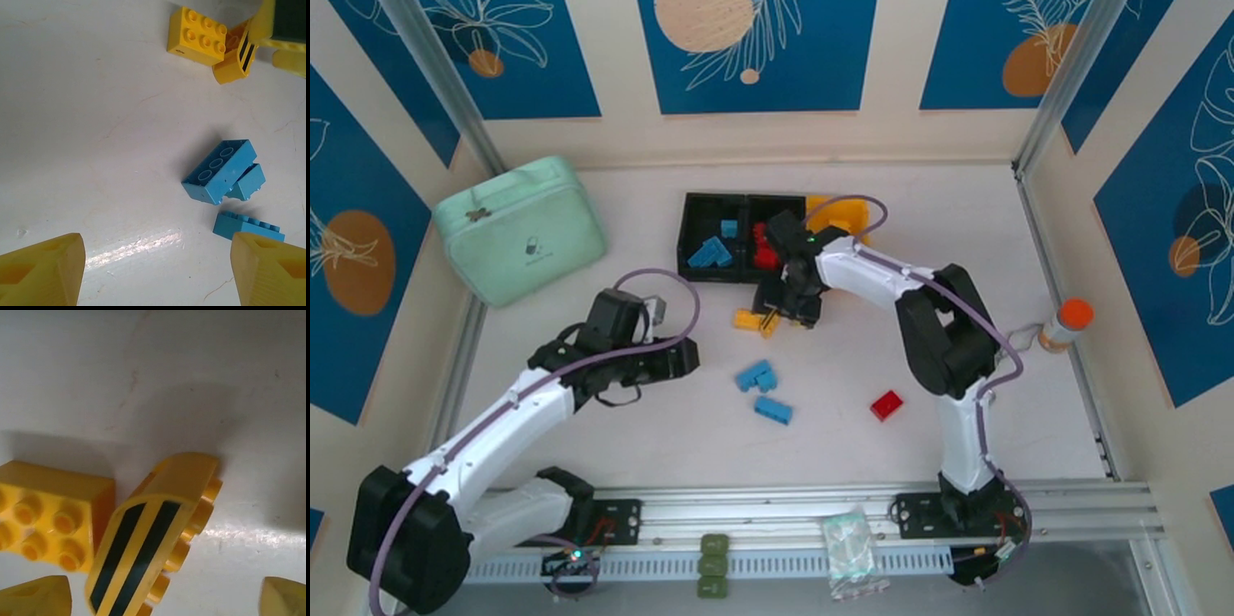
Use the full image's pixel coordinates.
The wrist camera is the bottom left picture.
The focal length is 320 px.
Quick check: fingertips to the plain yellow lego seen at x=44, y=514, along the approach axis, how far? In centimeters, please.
2.7 centimeters
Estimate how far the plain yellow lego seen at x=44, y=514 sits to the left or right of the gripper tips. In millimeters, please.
43 millimeters to the left
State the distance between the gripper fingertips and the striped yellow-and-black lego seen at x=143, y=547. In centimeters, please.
1.6 centimeters
